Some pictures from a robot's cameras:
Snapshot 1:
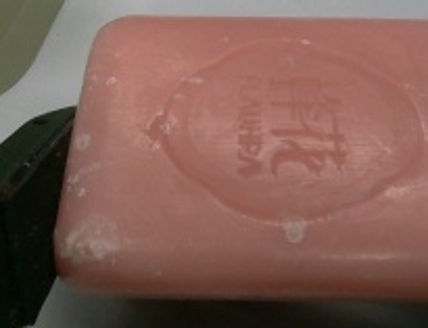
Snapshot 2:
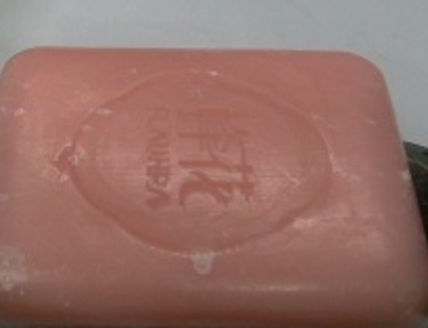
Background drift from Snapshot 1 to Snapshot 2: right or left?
left
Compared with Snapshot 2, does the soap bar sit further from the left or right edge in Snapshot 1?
left
